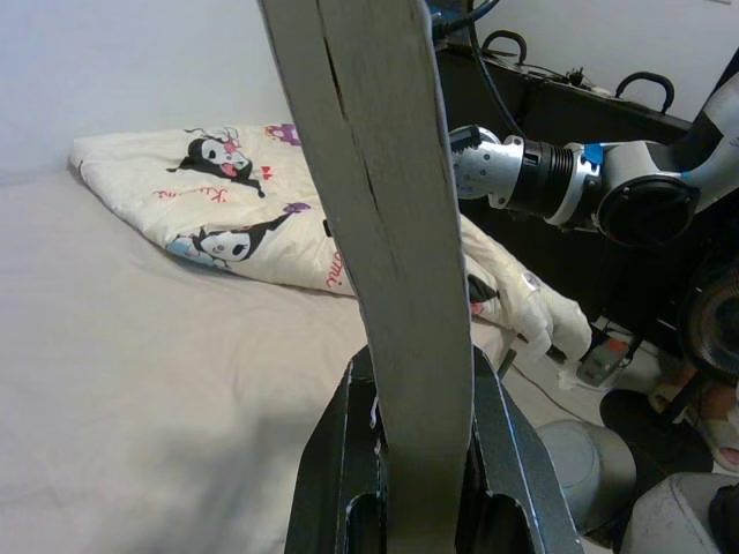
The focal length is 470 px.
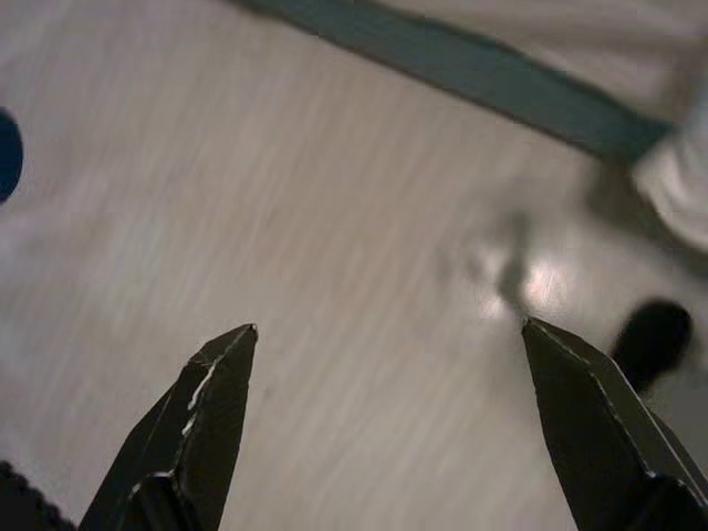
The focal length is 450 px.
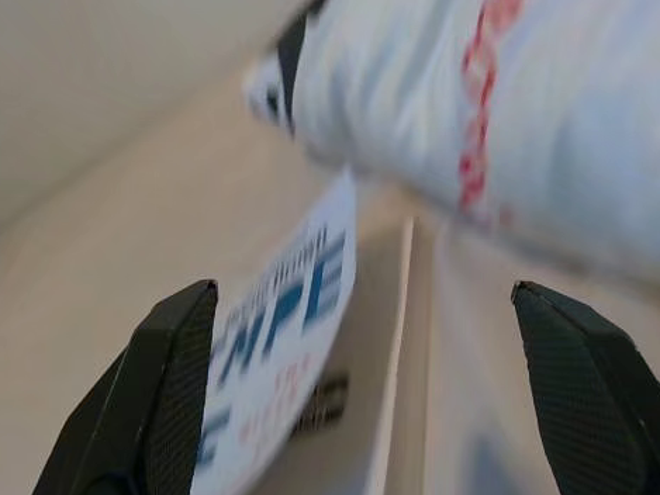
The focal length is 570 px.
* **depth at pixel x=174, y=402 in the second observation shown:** 7.7 centimeters.
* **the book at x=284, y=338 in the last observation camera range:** 23.2 centimeters.
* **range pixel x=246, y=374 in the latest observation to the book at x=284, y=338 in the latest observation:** 2.5 centimeters.
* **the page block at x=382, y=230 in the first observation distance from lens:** 5.9 centimeters.
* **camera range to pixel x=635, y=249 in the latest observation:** 14.8 centimeters.
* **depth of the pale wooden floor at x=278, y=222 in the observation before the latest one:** 75.1 centimeters.
